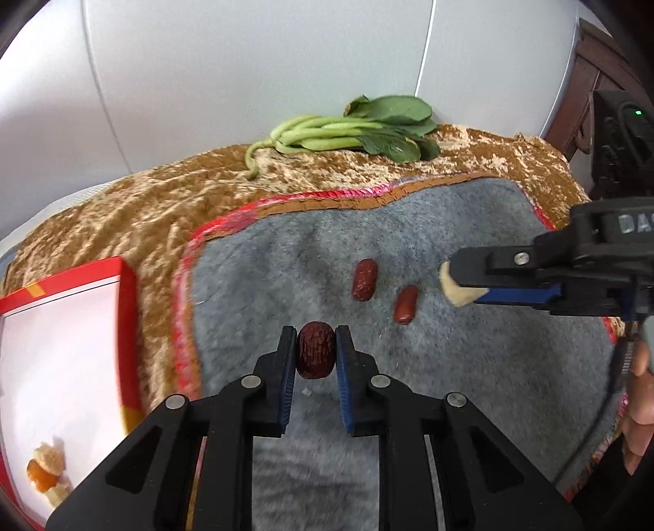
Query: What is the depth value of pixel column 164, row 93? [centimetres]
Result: ~18.7 cm
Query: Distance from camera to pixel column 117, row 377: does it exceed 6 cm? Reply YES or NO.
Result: YES
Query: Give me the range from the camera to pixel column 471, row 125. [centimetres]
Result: ~31.3 cm
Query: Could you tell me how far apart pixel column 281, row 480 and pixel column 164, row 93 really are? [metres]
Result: ~0.351 m
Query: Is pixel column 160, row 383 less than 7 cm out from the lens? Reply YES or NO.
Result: NO
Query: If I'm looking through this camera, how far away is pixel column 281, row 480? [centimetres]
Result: ~10.4 cm
